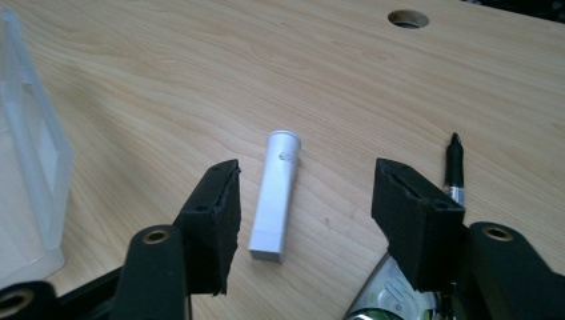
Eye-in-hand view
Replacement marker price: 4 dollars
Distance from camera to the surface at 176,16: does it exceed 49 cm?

no

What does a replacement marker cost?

4 dollars

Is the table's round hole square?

No, the hole in the table is round.

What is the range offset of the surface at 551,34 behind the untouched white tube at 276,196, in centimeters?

around 14.4 cm

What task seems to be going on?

Possibly picking up a white object

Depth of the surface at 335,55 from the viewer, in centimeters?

around 31.5 cm

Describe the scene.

A black two-fingered gripper is open above a light wood-grain table, with a white stick-like object between its fingers. A clear plastic container is on the left, and a black marker and a partly hidden shiny, clear-and-green item are on the right. There is a round hole in the table near the top.

